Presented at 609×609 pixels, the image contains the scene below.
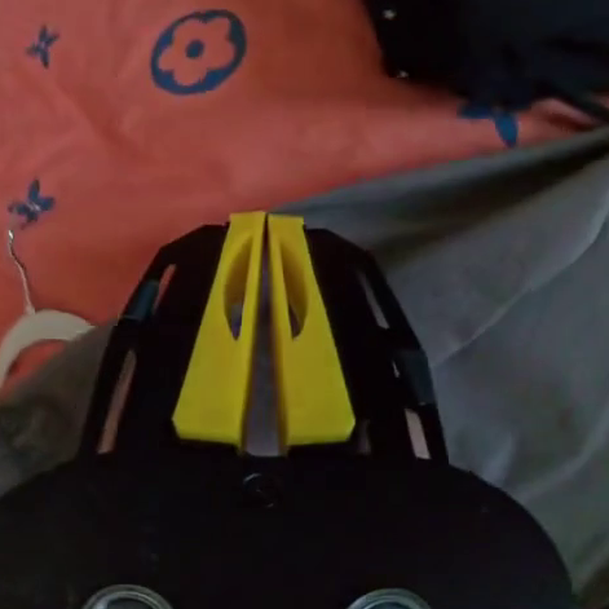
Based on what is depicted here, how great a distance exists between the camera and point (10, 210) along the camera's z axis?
0.745 ft

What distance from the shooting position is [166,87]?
0.203m

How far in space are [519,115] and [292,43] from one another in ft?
0.486

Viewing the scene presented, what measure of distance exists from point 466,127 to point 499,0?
73mm

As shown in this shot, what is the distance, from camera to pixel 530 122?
176mm

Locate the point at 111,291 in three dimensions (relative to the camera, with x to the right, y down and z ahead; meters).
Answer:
(-0.122, -0.004, 0.212)

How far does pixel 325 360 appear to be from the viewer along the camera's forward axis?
8.0 centimetres

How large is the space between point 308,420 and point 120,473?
3.5cm

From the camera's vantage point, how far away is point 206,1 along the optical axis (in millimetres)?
194

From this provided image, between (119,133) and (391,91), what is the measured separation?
0.607 feet

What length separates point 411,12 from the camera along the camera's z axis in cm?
15.1

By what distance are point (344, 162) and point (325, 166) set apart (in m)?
0.011

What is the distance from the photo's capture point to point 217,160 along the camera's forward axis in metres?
0.200

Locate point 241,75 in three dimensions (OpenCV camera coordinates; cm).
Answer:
(-3.7, -14.3, 19.5)

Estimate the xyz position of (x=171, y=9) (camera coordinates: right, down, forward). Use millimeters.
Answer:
(-96, -217, 198)

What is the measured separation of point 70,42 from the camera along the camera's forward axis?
0.699 feet

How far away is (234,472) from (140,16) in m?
0.309

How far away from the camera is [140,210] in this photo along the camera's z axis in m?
0.208
